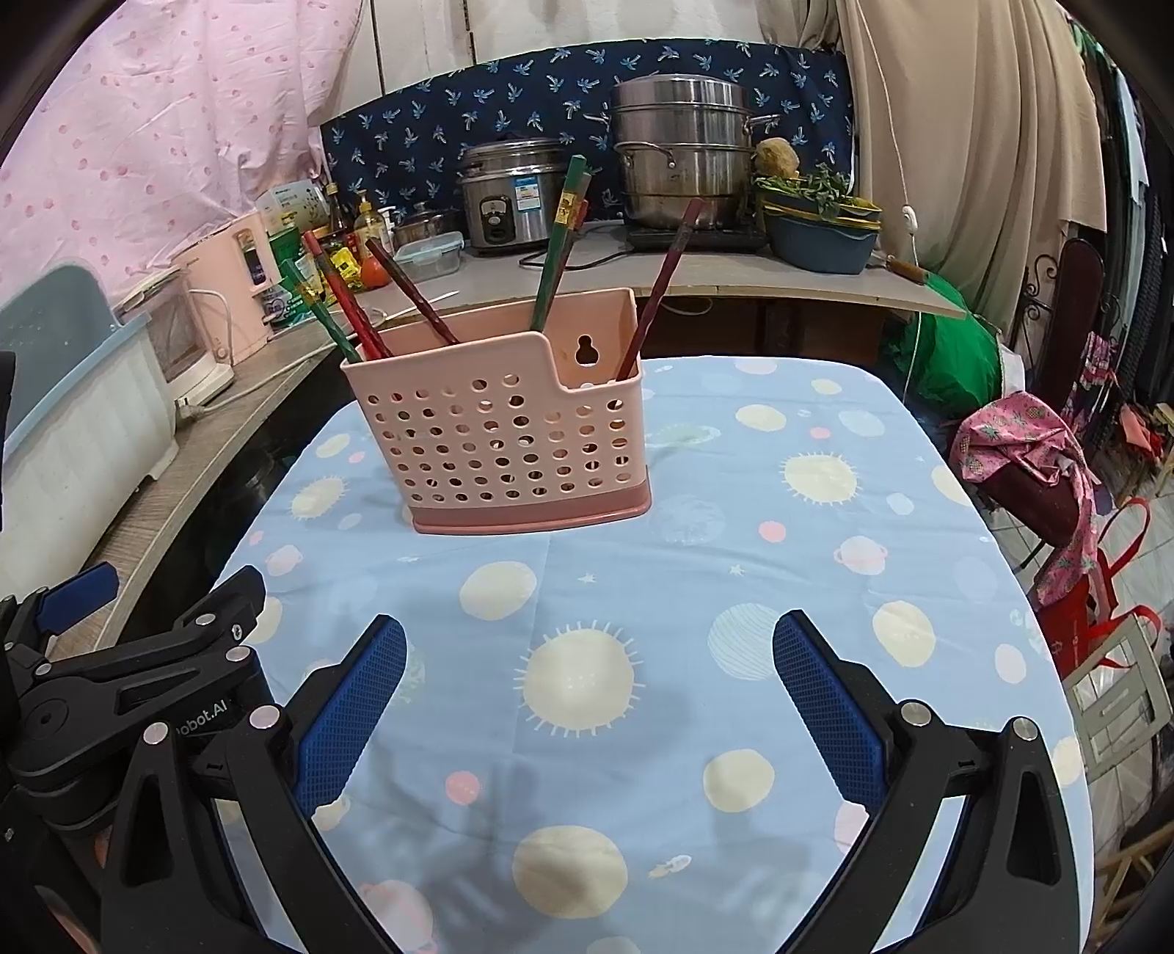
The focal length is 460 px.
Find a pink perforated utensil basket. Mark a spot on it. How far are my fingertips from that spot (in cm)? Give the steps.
Where the fingertips would meet: pixel (593, 619), depth ≈ 12.9 cm
Pink perforated utensil basket: pixel (511, 428), depth ≈ 27.1 cm
Ahead = object depth - fingertip depth = 27.1 - 12.9 = 14.2 cm
Right of the fingertips ≈ -4.8 cm
Down from the fingertips ≈ -7.5 cm
Straight-line distance = √(ahead² + right² + down²) = √(14.2² + (-4.8)² + (-7.5)²) = 16.8 cm
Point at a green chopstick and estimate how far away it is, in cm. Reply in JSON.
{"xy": [569, 203], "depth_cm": 19.6}
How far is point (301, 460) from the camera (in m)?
0.44
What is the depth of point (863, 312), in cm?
70.6
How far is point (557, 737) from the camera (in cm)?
21.1
